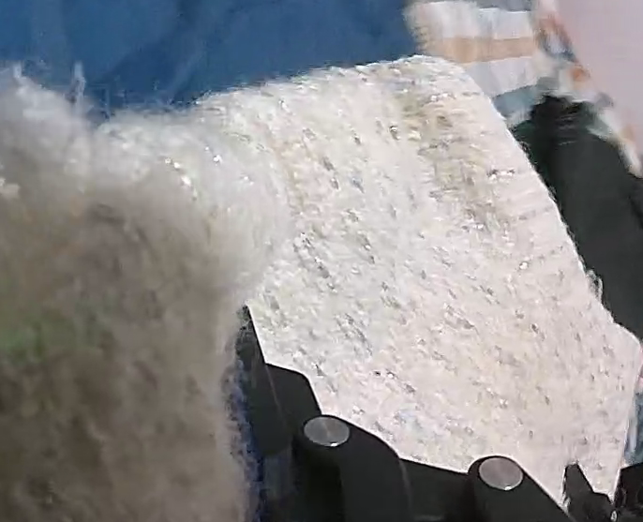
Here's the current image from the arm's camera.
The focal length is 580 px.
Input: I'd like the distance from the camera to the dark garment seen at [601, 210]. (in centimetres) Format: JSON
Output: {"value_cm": 51.3}
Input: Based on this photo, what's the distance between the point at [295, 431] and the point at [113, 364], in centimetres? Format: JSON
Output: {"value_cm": 2.9}
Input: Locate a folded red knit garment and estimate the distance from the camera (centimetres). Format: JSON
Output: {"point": null, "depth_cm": null}
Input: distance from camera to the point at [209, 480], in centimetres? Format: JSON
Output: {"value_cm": 7.7}
